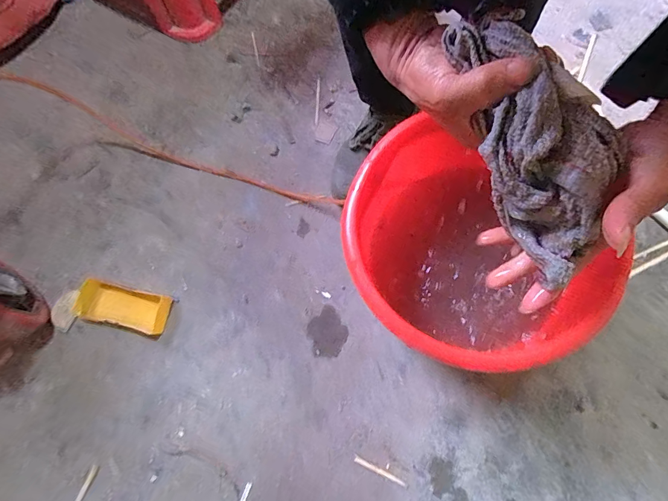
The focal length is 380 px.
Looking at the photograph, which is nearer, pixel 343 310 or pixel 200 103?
pixel 343 310

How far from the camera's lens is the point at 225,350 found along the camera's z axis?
67.3 cm

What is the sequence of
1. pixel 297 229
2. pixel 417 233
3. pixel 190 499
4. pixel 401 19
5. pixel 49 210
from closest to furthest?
pixel 401 19
pixel 417 233
pixel 190 499
pixel 297 229
pixel 49 210

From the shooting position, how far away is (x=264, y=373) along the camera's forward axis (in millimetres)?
652

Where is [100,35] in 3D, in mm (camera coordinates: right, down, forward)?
(-546, -510, 978)

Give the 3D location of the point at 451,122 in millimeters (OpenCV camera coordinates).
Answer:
(92, -100, 290)

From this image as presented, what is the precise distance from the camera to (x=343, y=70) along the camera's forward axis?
0.858 metres

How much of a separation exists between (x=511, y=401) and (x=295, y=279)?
0.415m

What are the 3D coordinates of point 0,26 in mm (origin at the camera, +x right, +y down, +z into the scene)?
(-738, -501, 950)

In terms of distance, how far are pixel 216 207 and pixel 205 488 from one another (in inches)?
18.77

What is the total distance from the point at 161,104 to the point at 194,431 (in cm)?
68.2

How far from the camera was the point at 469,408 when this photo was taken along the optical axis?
58.9cm

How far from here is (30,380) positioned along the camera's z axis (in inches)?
27.30

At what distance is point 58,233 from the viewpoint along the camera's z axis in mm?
786

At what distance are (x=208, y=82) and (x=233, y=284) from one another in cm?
49.4

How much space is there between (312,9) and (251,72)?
9.25 inches

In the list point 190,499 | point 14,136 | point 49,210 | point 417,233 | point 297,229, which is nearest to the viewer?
point 417,233

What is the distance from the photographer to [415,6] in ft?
0.989

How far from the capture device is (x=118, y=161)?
84.5 centimetres

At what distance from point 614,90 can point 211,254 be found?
65.2 centimetres

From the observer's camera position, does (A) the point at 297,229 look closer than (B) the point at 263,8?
Yes

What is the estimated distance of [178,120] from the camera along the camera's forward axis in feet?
2.850

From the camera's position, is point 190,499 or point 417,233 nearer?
point 417,233
